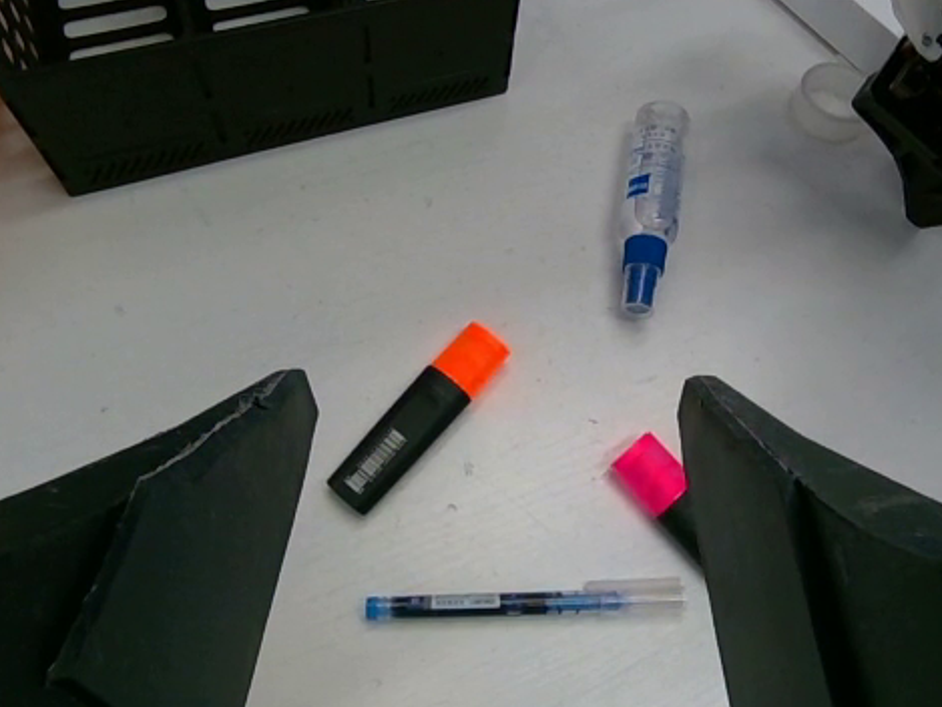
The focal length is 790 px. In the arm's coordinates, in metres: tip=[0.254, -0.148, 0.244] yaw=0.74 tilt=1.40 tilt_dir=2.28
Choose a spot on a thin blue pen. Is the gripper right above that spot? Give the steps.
Thin blue pen: at (529, 605)
Where the gripper would land: (445, 592)
Offset right in the picture ≈ 0.037 m
Offset up in the picture ≈ -0.005 m
Picture right, in the arm's axes = (cos(yaw), sin(yaw)) = (cos(0.74), sin(0.74)) = (0.738, 0.674)
Picture up, in the arm's axes = (-sin(yaw), cos(yaw)) = (-0.674, 0.738)
Move = offset right · picture right + offset up · picture up = 0.037 · (0.738, 0.674) + (-0.005) · (-0.674, 0.738) = (0.031, 0.021) m
New position = tip + move = (0.254, -0.148) + (0.031, 0.021) = (0.285, -0.127) m
Length of the move = √(0.031² + 0.021²) = 0.037 m
Lined up (within 0.02 m)? 0.037 ≥ 0.02, so no
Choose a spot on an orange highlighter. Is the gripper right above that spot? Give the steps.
Orange highlighter: at (418, 416)
Where the gripper would land: (445, 592)
Offset right in the picture ≈ -0.016 m
Offset up in the picture ≈ 0.076 m
Picture right, in the arm's axes = (cos(yaw), sin(yaw)) = (cos(0.74), sin(0.74)) = (0.738, 0.674)
Picture up, in the arm's axes = (-sin(yaw), cos(yaw)) = (-0.674, 0.738)
Move = offset right · picture right + offset up · picture up = -0.016 · (0.738, 0.674) + 0.076 · (-0.674, 0.738) = (-0.063, 0.045) m
New position = tip + move = (0.254, -0.148) + (-0.063, 0.045) = (0.191, -0.103) m
Length of the move = √((-0.063)² + 0.045²) = 0.077 m
Lined up (within 0.02 m)? 0.077 ≥ 0.02, so no
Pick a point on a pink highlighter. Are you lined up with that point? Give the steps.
Pink highlighter: at (647, 475)
Where the gripper would land: (445, 592)
Offset right in the picture ≈ 0.091 m
Offset up in the picture ≈ 0.052 m
Picture right, in the arm's axes = (cos(yaw), sin(yaw)) = (cos(0.74), sin(0.74)) = (0.738, 0.674)
Picture up, in the arm's axes = (-sin(yaw), cos(yaw)) = (-0.674, 0.738)
Move = offset right · picture right + offset up · picture up = 0.091 · (0.738, 0.674) + 0.052 · (-0.674, 0.738) = (0.032, 0.100) m
New position = tip + move = (0.254, -0.148) + (0.032, 0.100) = (0.286, -0.048) m
Length of the move = √(0.032² + 0.100²) = 0.105 m
Lined up (within 0.02 m)? 0.105 ≥ 0.02, so no
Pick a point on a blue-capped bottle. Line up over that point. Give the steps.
Blue-capped bottle: at (647, 205)
Where the gripper would land: (445, 592)
Offset right in the picture ≈ 0.097 m
Offset up in the picture ≈ 0.192 m
Picture right, in the arm's axes = (cos(yaw), sin(yaw)) = (cos(0.74), sin(0.74)) = (0.738, 0.674)
Picture up, in the arm's axes = (-sin(yaw), cos(yaw)) = (-0.674, 0.738)
Move = offset right · picture right + offset up · picture up = 0.097 · (0.738, 0.674) + 0.192 · (-0.674, 0.738) = (-0.058, 0.207) m
New position = tip + move = (0.254, -0.148) + (-0.058, 0.207) = (0.196, 0.059) m
Length of the move = √((-0.058)² + 0.207²) = 0.215 m
Already lined up (within 0.02 m)? 0.215 ≥ 0.02, so no
